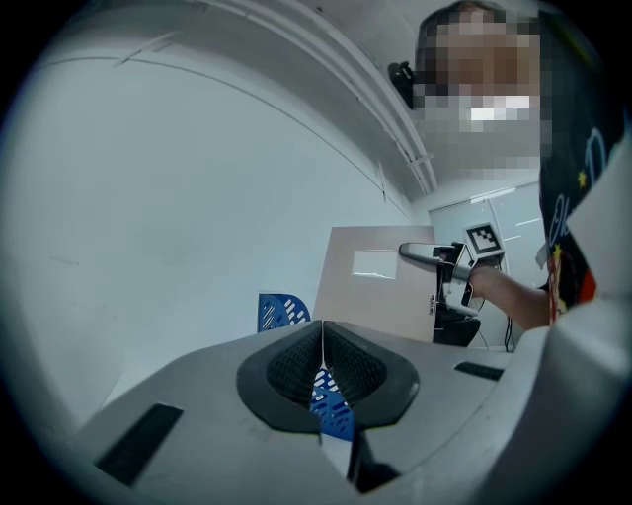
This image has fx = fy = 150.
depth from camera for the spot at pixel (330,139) 1.036 metres.
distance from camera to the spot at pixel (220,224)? 0.465 metres.
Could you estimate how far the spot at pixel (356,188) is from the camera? 1.170 metres.
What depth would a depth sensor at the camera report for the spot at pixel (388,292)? 0.261 metres.
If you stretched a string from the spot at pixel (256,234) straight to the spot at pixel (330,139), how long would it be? 1.027 metres.
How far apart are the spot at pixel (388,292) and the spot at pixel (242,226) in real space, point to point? 0.518 metres.
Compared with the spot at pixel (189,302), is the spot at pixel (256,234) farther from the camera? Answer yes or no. Yes.
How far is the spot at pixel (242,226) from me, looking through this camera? 0.518 metres.
